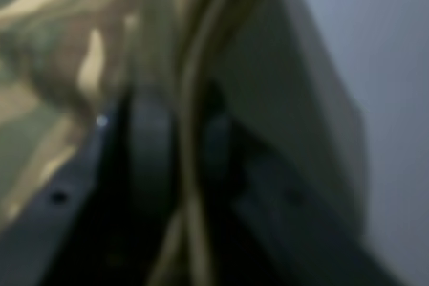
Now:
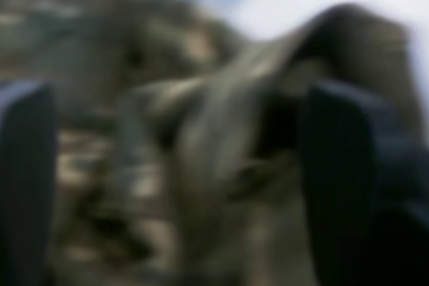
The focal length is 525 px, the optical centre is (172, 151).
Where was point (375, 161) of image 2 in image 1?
on the gripper
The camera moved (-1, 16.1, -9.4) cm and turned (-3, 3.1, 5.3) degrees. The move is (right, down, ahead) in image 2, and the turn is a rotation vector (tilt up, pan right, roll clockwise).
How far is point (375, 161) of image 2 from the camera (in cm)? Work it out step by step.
Same point in image 1: it moves with the camera, so can't triangulate
Depth ≈ 7.8 cm
